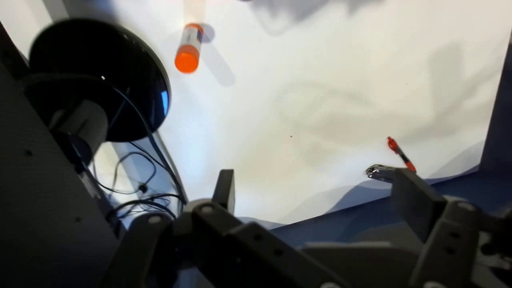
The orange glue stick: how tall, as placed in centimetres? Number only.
9.8
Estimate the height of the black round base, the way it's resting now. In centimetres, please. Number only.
3.8
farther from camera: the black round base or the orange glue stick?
black round base
